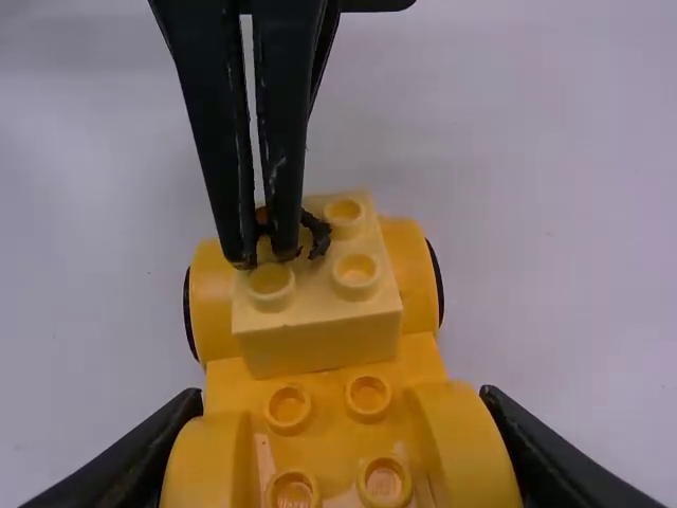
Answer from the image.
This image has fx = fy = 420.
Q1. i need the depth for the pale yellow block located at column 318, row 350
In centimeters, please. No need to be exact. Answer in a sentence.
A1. From the lens, the pale yellow block located at column 318, row 350 is about 9 centimeters away.

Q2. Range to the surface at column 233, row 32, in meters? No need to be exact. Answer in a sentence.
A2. From the viewpoint of this photo, the surface at column 233, row 32 is 0.06 meters away.

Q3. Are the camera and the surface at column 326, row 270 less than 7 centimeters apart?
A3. No

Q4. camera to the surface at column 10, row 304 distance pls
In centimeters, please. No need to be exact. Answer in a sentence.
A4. The depth of the surface at column 10, row 304 is 13 centimeters.

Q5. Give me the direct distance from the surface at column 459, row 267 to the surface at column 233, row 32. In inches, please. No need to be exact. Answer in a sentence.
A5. From the surface at column 459, row 267 to the surface at column 233, row 32 it is 4 inches.

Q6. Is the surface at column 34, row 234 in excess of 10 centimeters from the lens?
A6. Yes

